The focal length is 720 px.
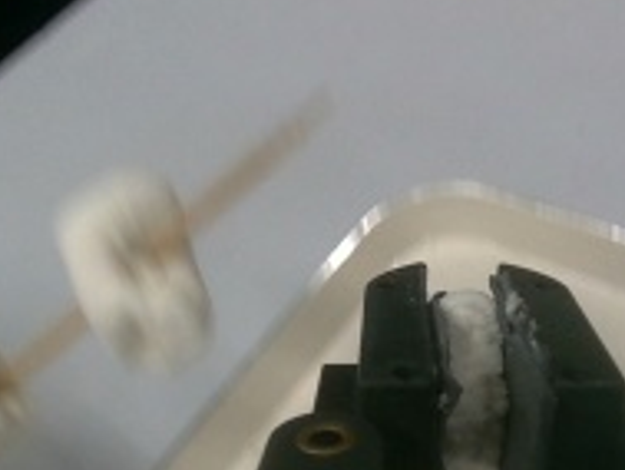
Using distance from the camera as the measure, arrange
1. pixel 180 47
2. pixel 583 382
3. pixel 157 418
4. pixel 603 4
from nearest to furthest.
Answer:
pixel 583 382 → pixel 157 418 → pixel 603 4 → pixel 180 47

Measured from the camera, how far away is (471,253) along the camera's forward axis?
230mm

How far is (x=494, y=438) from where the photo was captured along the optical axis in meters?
0.088

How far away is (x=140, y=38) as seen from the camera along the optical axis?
0.421 meters

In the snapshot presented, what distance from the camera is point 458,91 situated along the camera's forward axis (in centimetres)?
29.0

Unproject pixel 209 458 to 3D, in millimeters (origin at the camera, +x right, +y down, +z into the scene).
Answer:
(-29, 65, 207)

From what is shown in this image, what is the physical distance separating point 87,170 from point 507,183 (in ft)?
0.660

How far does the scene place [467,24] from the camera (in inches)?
12.47

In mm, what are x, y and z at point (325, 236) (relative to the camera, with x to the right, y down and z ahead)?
(6, 1, 264)

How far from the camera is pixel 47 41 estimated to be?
463mm

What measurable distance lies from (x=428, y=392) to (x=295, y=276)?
181 mm

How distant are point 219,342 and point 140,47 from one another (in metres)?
0.223

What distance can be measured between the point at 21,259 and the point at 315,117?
0.141m

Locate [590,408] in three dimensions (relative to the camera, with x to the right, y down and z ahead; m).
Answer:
(0.029, 0.018, 0.072)

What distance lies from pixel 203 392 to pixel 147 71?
21.3cm

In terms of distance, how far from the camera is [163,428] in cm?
23.4

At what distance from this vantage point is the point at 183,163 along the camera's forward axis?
0.327m

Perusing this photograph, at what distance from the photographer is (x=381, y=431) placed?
7.6 cm

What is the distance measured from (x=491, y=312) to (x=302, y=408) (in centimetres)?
12.9

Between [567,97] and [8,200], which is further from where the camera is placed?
[8,200]

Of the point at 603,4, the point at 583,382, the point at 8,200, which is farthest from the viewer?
the point at 8,200

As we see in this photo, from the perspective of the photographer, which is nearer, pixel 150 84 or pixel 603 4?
pixel 603 4
